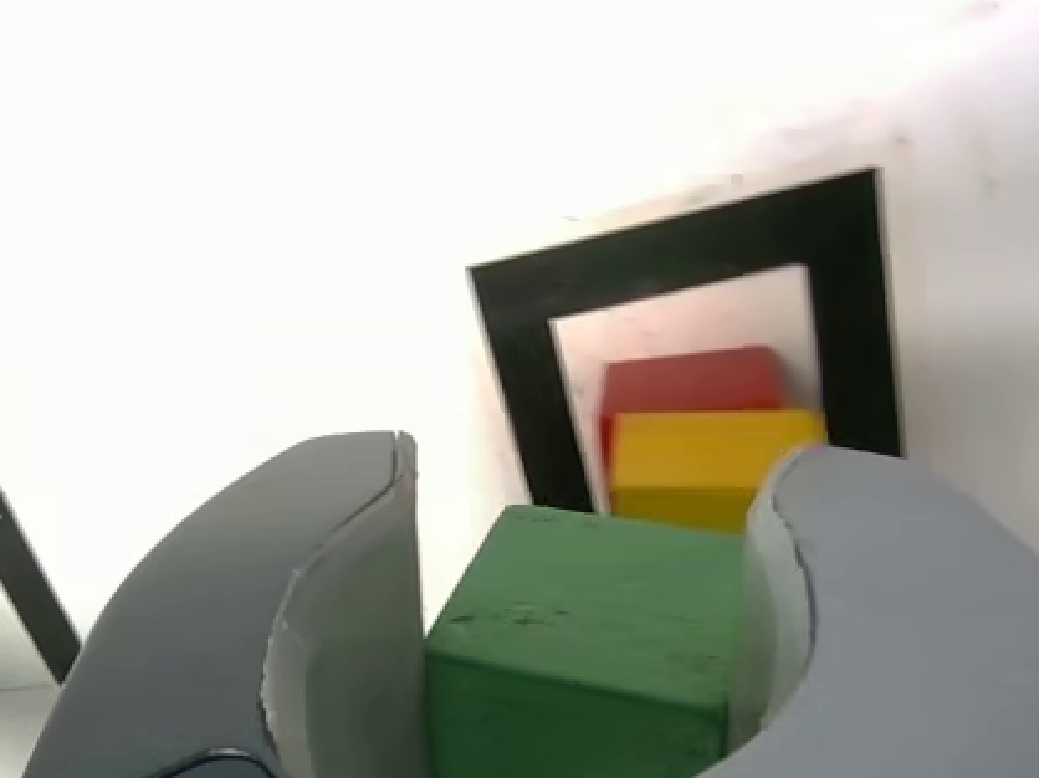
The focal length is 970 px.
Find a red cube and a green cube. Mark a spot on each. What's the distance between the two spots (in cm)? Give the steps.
Red cube: at (719, 381), depth ~ 22.6 cm
Green cube: at (582, 637), depth ~ 12.3 cm
Difference in the image plane ~ 6.9 cm
Depth difference = 22.6 - 12.3 = 10.3 cm
Distance = sqrt(difference in the image plane**2 + depth difference**2) = sqrt(6.9**2 + 10.3**2) = 12.4 cm
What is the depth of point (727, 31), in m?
0.210
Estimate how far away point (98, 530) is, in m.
0.316
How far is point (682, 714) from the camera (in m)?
0.113
